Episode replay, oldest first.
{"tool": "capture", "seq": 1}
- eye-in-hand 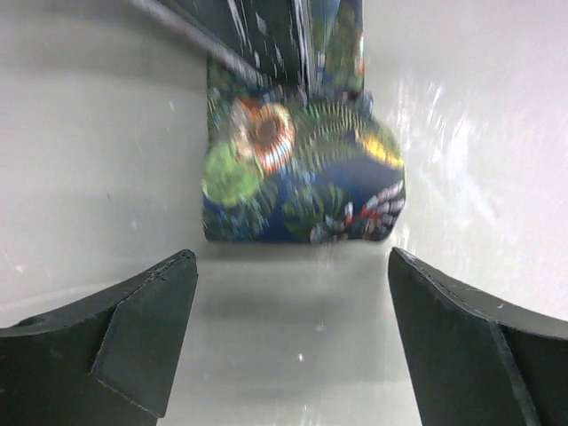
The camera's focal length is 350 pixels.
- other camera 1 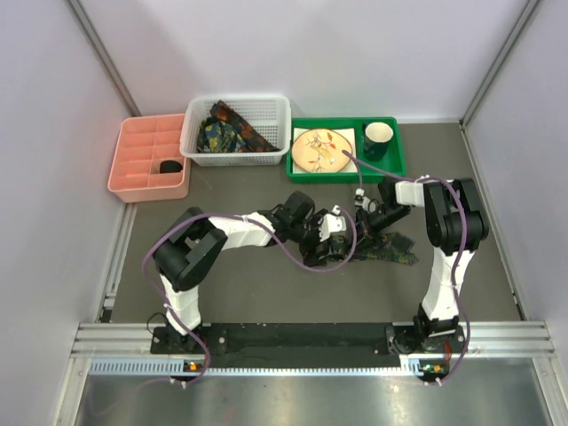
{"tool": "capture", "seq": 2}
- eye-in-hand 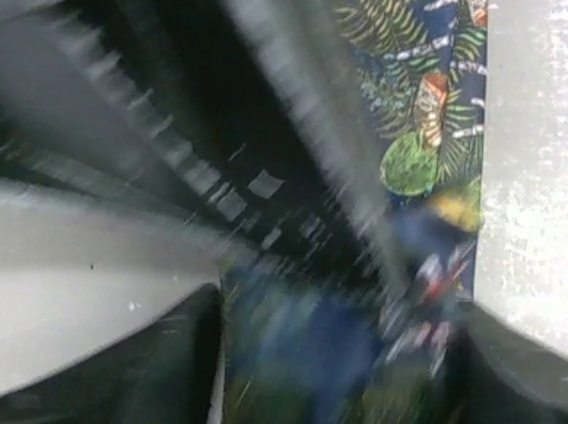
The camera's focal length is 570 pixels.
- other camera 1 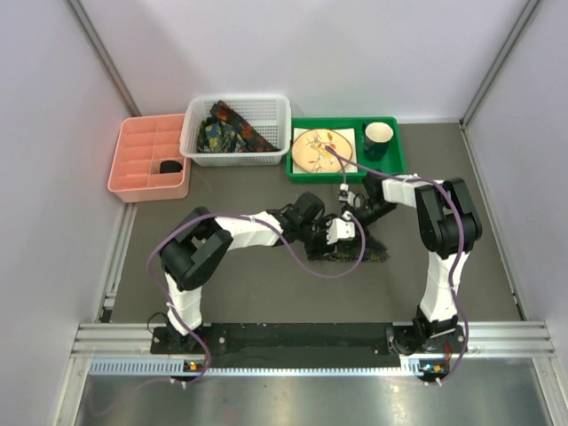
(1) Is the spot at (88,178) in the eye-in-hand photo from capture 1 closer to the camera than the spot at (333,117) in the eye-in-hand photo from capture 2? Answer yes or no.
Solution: No.
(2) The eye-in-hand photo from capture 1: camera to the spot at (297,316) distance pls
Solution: Approximately 6 in.
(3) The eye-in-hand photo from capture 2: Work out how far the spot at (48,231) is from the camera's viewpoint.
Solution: Approximately 7 in.
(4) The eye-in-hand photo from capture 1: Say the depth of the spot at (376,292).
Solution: Approximately 6 in.
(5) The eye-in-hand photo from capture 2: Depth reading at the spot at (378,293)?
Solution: Approximately 4 in.
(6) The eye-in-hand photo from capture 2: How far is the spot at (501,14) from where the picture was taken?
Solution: Approximately 6 in.
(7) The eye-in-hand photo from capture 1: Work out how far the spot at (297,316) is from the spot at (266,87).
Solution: Approximately 4 in.
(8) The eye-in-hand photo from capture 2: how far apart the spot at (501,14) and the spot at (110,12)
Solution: Approximately 4 in.
